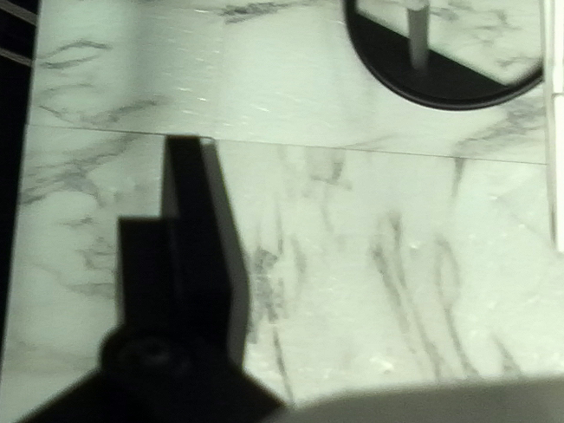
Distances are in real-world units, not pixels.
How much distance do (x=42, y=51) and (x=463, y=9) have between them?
32.2 cm

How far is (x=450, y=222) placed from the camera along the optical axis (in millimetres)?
708

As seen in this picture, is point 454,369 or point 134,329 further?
point 454,369

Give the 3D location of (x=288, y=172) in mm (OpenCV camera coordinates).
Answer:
(3, -29, 725)

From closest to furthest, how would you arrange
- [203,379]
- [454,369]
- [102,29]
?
1. [203,379]
2. [454,369]
3. [102,29]

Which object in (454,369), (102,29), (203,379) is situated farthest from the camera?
(102,29)

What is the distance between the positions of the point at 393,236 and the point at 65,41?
0.30 metres

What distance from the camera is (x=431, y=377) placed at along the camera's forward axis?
0.71 m

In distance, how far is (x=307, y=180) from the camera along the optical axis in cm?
72.3

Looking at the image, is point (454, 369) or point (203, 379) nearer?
point (203, 379)

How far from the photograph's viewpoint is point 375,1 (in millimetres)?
720

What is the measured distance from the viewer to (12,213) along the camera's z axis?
2.479 feet

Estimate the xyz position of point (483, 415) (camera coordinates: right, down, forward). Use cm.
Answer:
(1.6, 1.7, 8.6)

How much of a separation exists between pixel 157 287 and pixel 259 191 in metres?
0.60

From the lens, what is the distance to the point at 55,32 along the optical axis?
0.76 meters

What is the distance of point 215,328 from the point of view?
11.5 cm

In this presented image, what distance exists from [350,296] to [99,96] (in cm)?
24.8

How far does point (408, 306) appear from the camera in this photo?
2.330 feet

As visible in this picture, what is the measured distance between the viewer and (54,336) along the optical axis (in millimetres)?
746

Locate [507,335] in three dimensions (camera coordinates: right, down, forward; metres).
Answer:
(0.150, 0.084, 0.700)

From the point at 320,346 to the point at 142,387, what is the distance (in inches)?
24.50
